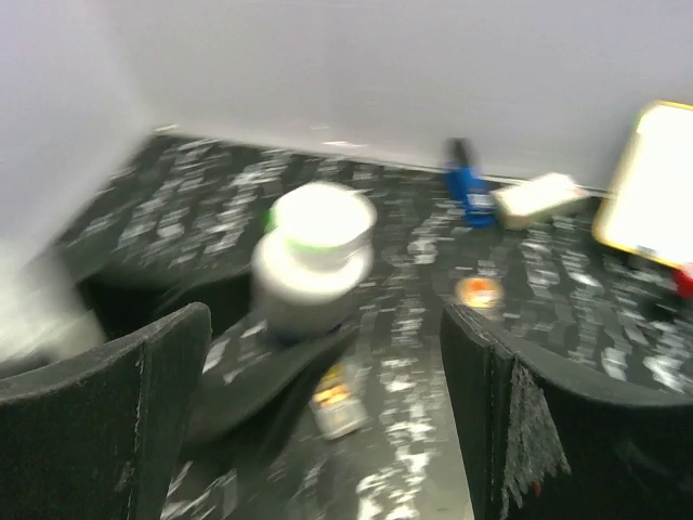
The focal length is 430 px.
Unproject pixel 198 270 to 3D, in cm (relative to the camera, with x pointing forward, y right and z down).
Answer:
(22.0, -7.7, 0.3)

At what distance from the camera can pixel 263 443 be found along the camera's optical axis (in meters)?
0.197

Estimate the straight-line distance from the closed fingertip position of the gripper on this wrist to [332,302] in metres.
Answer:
0.048

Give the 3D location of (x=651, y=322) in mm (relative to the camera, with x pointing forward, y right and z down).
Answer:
(518, 374, 72)

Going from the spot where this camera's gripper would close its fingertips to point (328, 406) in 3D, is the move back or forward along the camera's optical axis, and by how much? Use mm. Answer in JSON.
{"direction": "forward", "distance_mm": 313}

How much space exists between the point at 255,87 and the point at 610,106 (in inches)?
21.91

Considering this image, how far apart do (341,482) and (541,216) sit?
0.457 meters

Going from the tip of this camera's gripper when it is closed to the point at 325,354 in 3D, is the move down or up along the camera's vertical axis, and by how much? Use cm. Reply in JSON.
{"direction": "down", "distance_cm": 2.8}

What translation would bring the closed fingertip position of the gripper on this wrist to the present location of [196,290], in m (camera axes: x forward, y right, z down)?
(0.061, -0.066, -0.004)

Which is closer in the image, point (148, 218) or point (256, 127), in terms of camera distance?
point (148, 218)

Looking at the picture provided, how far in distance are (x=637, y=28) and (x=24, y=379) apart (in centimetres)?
68.5

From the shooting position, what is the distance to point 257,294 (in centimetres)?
21.5

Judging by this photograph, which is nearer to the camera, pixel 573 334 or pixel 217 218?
pixel 573 334

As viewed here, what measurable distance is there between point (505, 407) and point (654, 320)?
0.549m

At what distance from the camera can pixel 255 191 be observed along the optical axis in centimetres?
71.5

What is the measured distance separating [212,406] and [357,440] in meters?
0.328

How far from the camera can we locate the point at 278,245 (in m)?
0.190

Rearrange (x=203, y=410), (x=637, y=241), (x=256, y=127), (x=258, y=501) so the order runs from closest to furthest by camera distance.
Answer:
(x=203, y=410)
(x=258, y=501)
(x=637, y=241)
(x=256, y=127)

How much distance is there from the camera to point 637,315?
1.724 ft

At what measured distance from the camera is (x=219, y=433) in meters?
0.154

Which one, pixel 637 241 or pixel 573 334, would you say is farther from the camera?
pixel 637 241

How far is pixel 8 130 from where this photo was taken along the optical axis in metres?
0.605

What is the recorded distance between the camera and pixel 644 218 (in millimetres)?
556

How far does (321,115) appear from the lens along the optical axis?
740 millimetres

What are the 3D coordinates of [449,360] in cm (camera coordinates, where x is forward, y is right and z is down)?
(13.7, 3.3, 3.1)

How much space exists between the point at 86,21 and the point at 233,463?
2.609 ft

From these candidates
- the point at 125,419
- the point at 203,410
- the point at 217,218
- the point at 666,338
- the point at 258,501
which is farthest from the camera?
the point at 217,218
